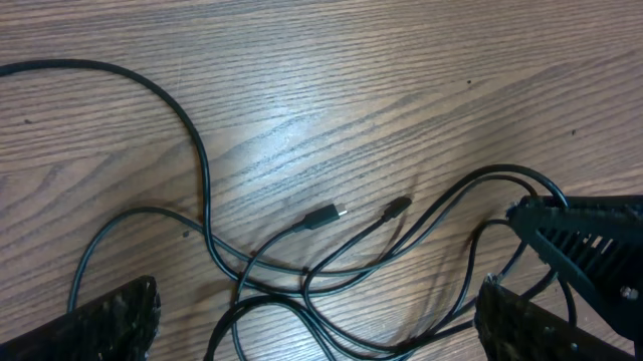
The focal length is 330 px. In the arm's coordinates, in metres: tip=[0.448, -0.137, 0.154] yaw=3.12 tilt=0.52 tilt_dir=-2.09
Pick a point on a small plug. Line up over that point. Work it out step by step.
Small plug: at (398, 206)
Where the gripper would land: (266, 223)
Error right in the picture ≈ 0.109 m
Error up in the picture ≈ 0.011 m
Picture right, in the arm's axes = (cos(yaw), sin(yaw)) = (cos(3.12), sin(3.12)) = (-1.000, 0.022)
Picture up, in the arm's axes = (-sin(yaw), cos(yaw)) = (-0.022, -1.000)
Move = error right × picture right + error up × picture up = 0.109 × (-1.000, 0.022) + 0.011 × (-0.022, -1.000) = (-0.109, -0.009) m
Target = tip + move = (0.448, -0.137) + (-0.109, -0.009) = (0.339, -0.146) m
Length of the move = √((-0.109)² + (-0.009)²) = 0.109 m
Already lined up (within 0.02 m)? 0.109 ≥ 0.02, so no
